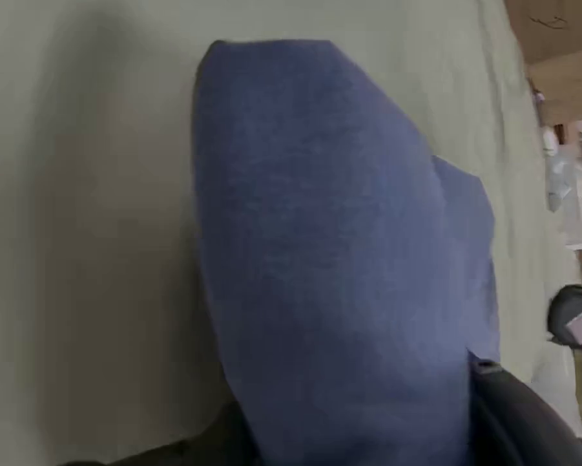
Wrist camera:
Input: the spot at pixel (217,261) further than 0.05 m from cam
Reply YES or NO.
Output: YES
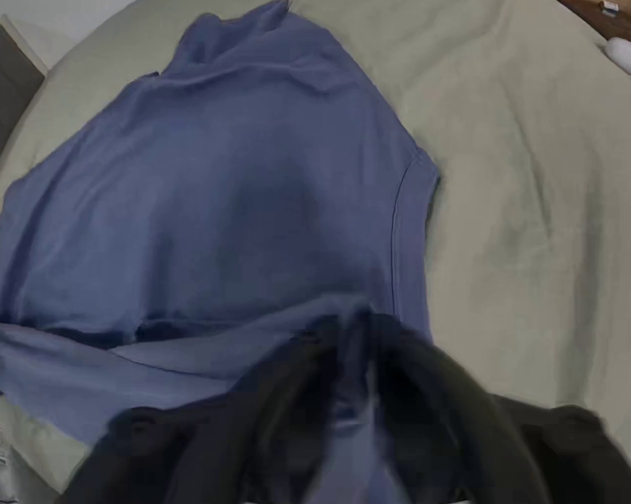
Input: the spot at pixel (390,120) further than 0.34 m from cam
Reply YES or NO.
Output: NO
